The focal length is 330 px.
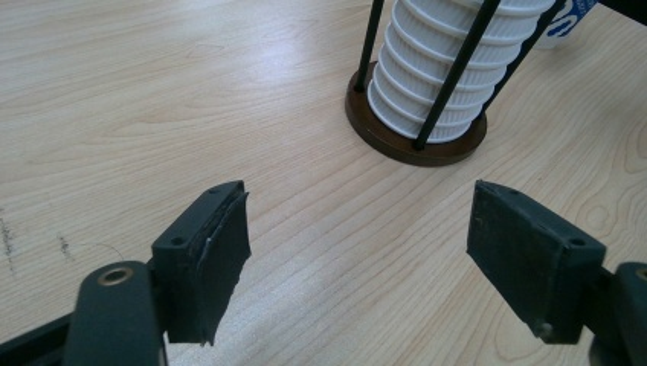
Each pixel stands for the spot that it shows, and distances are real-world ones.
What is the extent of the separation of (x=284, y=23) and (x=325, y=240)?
220mm

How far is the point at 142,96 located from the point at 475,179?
0.237 meters

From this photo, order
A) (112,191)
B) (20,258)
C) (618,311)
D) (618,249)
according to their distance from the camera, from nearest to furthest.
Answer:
(618,311), (20,258), (112,191), (618,249)

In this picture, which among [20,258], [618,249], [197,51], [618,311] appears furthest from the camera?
[197,51]

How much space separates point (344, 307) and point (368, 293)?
15 millimetres

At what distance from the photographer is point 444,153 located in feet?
0.731

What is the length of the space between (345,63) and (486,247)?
8.96 inches

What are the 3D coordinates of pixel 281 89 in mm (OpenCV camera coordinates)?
(-32, -72, 252)

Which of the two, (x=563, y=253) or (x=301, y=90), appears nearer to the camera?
(x=563, y=253)

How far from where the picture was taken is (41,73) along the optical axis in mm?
228

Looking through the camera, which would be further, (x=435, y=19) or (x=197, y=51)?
(x=197, y=51)

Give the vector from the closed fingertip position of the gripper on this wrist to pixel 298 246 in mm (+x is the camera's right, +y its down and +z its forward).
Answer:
(-24, 27, 67)

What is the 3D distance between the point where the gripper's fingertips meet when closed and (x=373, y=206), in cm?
9.1

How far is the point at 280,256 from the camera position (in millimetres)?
176

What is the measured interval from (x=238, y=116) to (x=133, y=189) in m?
0.082

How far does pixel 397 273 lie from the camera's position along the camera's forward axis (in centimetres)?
17.9

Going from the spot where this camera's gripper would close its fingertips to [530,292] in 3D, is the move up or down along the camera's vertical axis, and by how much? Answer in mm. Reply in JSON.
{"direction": "down", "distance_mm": 17}

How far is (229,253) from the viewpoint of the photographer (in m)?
0.081

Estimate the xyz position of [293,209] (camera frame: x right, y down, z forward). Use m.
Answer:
(-0.018, 0.015, 0.193)

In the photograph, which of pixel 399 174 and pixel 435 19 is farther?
pixel 399 174

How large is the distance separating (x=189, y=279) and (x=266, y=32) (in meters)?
0.277

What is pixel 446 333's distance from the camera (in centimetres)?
16.5

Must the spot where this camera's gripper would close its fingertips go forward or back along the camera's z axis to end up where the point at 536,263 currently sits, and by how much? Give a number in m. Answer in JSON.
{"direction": "back", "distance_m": 0.041}

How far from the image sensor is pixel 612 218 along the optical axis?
0.735 feet

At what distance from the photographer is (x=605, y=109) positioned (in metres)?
0.300

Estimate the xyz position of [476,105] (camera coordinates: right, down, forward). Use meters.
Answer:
(0.095, -0.048, 0.206)

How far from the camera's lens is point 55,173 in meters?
0.185
